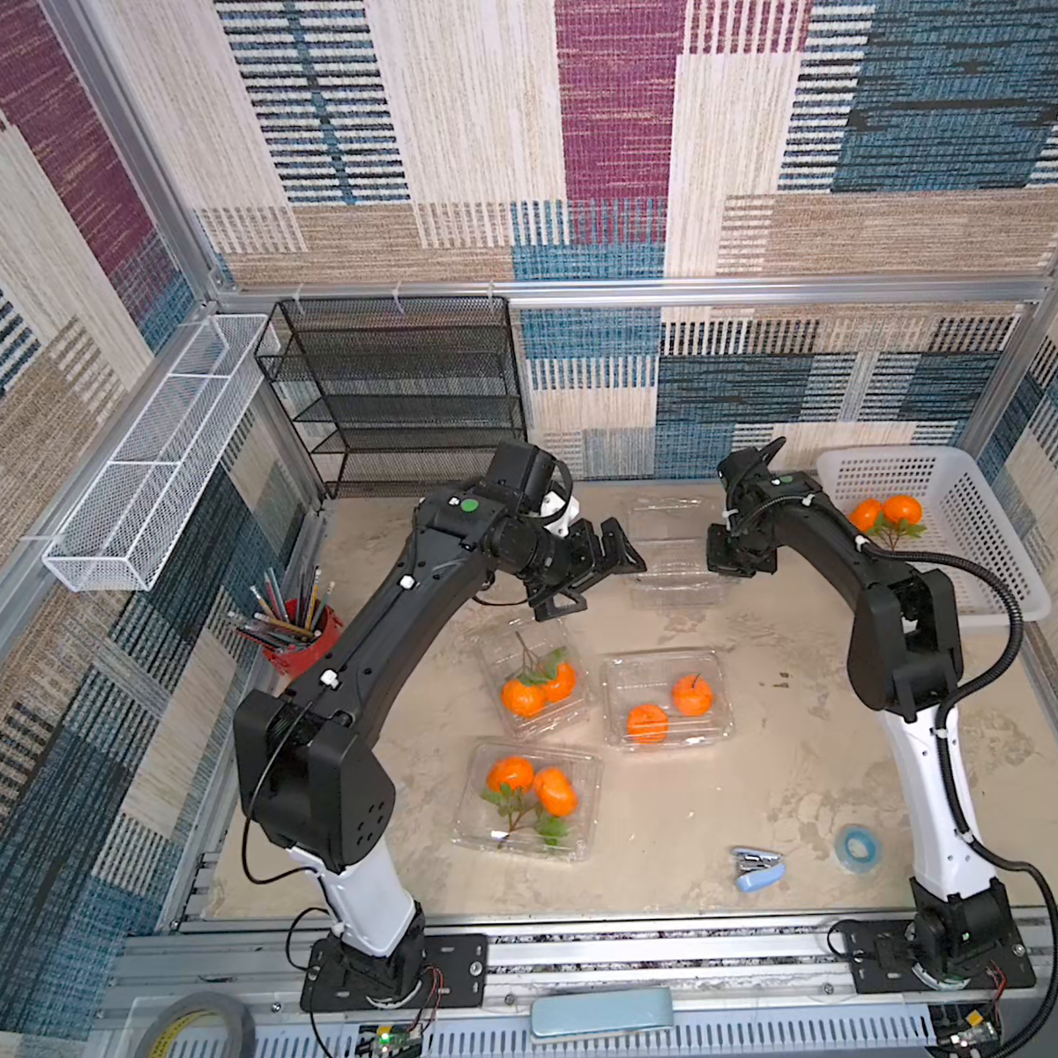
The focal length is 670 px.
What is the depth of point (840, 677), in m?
0.979
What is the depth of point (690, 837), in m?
0.849
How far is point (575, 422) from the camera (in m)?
1.173
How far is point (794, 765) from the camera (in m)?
0.904
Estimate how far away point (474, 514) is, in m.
0.582
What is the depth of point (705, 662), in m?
0.933
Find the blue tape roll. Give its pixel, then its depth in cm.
(858, 850), 83.0 cm
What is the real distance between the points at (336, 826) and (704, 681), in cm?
57.1
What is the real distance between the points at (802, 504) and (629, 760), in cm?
41.7
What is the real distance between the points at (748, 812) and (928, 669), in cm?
33.7
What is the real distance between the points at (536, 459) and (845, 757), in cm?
58.9
